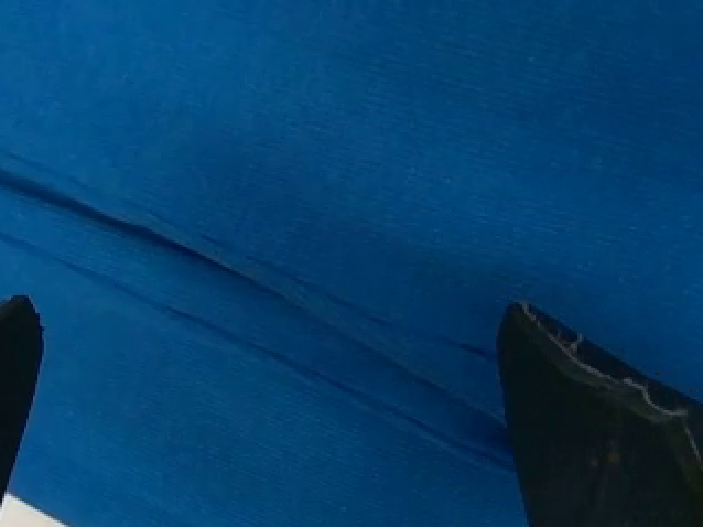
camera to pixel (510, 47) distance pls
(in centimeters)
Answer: 16.8 centimeters
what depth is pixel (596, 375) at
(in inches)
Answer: 4.3 inches
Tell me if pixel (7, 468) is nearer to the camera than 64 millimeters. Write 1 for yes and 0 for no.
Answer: 0
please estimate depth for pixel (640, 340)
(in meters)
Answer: 0.176 meters
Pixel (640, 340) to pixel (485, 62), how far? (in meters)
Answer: 0.063 meters
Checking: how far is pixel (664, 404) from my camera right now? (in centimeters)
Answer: 10.0 centimeters
